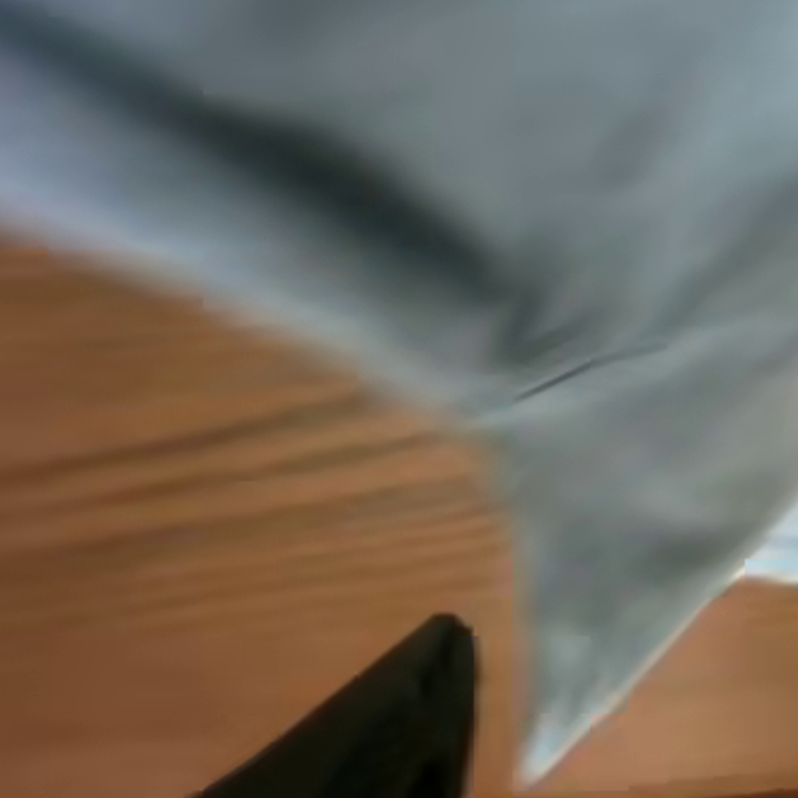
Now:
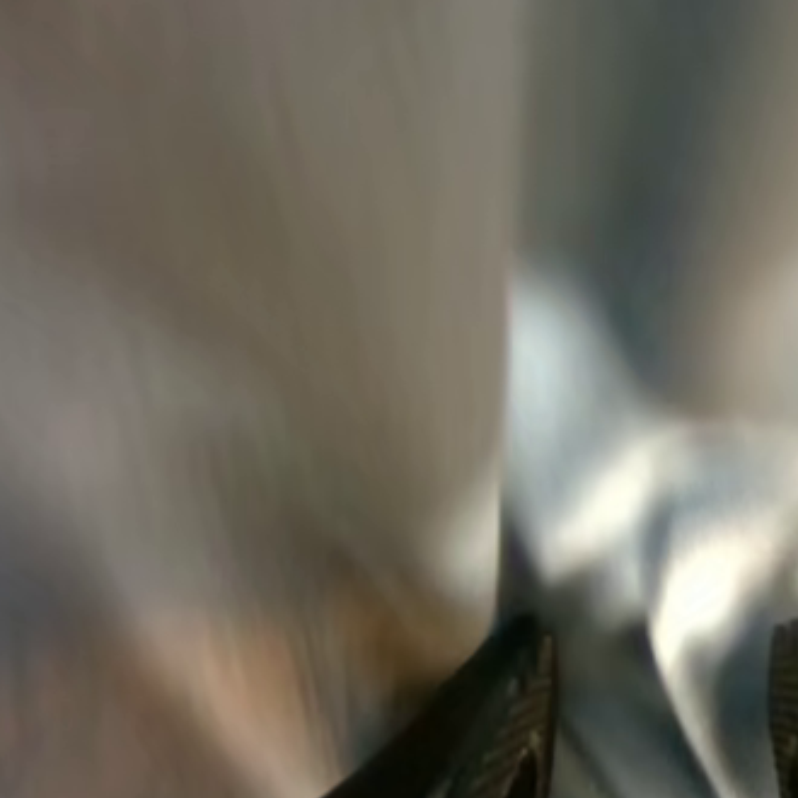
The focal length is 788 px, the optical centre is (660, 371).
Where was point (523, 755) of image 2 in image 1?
on the gripper
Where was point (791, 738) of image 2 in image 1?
on the gripper
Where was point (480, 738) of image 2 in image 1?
on the gripper
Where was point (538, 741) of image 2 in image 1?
on the gripper
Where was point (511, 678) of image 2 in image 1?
on the gripper
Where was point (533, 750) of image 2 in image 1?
on the gripper
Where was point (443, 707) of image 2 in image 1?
on the gripper
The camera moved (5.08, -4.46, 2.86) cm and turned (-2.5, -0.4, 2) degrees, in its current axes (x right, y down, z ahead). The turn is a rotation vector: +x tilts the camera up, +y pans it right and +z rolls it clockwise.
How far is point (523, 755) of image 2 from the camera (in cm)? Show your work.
Same point in image 1: it moves with the camera, so can't triangulate
Depth ≈ 8.1 cm
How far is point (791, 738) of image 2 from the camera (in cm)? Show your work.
Same point in image 1: it moves with the camera, so can't triangulate
Depth ≈ 8.4 cm
